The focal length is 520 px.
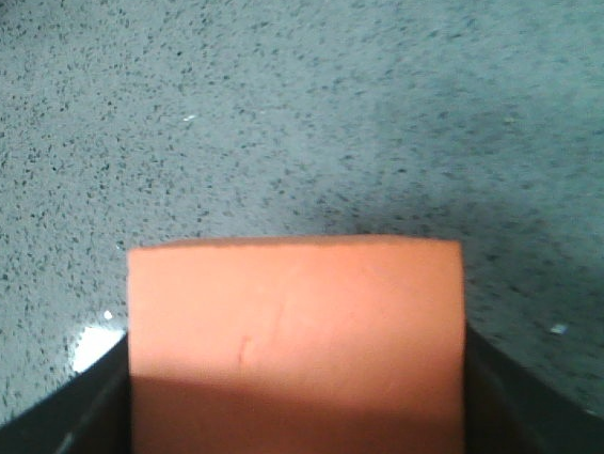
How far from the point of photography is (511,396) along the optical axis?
0.077m

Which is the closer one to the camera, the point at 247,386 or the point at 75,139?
the point at 247,386

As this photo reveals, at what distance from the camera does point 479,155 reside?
22.5 cm

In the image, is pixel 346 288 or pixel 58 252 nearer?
pixel 346 288

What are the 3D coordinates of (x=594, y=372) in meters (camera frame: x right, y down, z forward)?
(0.113, 0.056, 0.210)

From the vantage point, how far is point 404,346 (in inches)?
3.49

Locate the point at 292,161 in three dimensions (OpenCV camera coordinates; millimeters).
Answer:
(-4, -29, 234)

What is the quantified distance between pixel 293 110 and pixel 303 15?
0.046m

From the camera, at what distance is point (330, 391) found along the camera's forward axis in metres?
0.087

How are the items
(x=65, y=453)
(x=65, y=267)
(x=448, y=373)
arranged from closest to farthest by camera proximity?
(x=65, y=453)
(x=448, y=373)
(x=65, y=267)

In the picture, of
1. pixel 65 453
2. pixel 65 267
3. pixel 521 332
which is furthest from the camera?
pixel 65 267

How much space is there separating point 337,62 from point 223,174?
73mm

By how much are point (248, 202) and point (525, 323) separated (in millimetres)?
125

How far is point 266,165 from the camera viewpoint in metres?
0.235

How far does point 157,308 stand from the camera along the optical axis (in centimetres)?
9.0

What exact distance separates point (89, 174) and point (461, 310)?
7.94 inches

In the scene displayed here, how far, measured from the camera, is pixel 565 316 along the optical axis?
0.213 metres

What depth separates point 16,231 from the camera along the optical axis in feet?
0.801

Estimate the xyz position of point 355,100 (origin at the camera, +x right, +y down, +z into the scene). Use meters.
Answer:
(0.024, -0.056, 0.234)

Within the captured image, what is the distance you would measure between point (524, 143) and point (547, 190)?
0.072ft

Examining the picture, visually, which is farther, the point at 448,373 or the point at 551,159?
the point at 551,159

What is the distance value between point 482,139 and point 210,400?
184 millimetres

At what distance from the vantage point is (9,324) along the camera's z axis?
239mm
